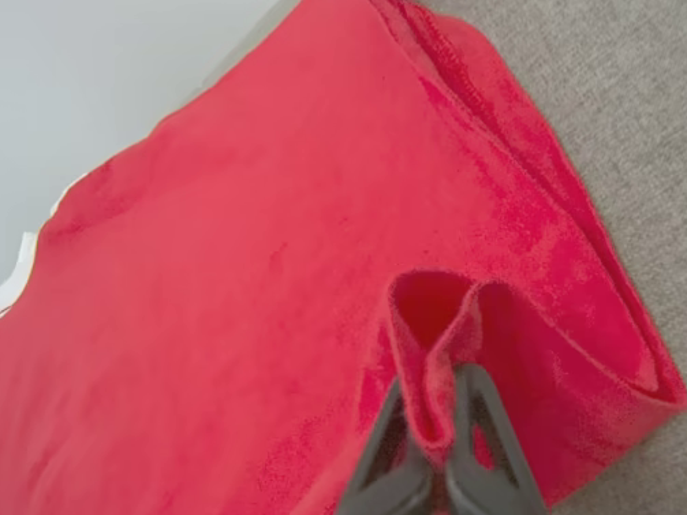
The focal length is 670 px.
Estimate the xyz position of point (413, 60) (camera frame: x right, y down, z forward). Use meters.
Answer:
(0.022, -0.059, 0.214)

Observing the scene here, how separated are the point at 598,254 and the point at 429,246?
5.2 centimetres

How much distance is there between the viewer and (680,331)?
0.126 metres

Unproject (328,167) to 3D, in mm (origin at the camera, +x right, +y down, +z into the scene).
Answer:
(-5, -30, 241)

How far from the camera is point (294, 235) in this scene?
9.36 inches

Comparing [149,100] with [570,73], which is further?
[149,100]

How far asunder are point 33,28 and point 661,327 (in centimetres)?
56.5

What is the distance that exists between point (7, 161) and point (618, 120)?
60.7 centimetres

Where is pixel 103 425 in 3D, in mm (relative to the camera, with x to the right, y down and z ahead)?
(-94, 67, 275)

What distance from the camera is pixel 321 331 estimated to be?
0.205 meters

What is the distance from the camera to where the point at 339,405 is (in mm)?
185

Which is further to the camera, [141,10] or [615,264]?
[141,10]

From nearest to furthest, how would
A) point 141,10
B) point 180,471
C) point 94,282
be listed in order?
point 180,471 → point 94,282 → point 141,10

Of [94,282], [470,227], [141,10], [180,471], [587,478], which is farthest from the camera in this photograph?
[141,10]

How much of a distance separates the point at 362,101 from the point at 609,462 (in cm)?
15.8

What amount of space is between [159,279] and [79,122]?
383 millimetres

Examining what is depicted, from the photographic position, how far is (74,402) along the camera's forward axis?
303mm

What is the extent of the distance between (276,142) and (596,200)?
0.149 metres

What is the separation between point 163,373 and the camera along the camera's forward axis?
10.24 inches

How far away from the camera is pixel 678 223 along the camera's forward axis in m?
0.138

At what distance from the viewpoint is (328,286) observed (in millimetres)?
212

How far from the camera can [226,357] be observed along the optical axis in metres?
0.235

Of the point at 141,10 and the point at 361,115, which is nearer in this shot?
the point at 361,115
